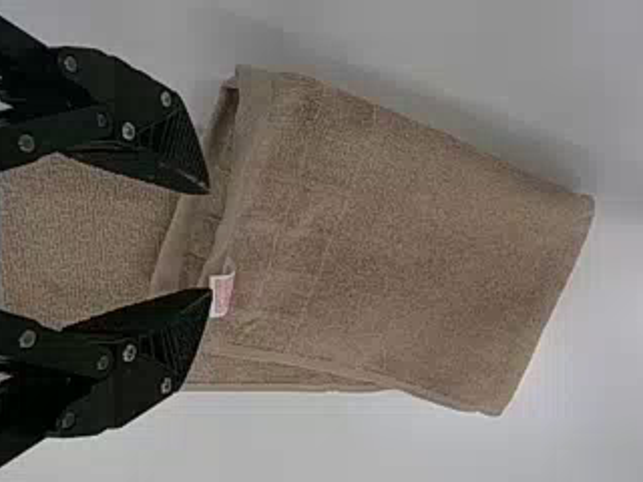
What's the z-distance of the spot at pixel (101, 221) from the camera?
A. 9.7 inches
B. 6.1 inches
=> A. 9.7 inches
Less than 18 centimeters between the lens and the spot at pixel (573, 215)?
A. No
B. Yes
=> A. No
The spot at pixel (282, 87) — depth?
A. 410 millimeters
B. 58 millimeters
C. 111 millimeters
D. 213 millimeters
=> D. 213 millimeters
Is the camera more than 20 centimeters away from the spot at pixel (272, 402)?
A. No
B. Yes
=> B. Yes
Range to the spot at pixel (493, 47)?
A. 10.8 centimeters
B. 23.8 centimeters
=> B. 23.8 centimeters
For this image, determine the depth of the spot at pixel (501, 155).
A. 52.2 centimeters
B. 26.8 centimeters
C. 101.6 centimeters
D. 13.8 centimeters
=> B. 26.8 centimeters
